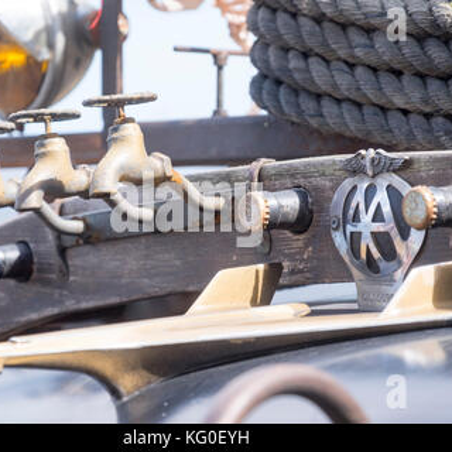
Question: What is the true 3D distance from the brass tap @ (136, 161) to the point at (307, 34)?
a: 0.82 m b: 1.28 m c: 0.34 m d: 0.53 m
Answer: c

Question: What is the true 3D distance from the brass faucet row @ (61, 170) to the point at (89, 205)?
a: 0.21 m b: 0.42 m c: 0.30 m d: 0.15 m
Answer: c

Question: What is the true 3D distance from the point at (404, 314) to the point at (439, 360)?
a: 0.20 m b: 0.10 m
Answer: b

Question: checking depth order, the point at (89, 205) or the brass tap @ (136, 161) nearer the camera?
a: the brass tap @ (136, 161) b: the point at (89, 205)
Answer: a

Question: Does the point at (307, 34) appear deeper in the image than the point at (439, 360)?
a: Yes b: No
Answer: a

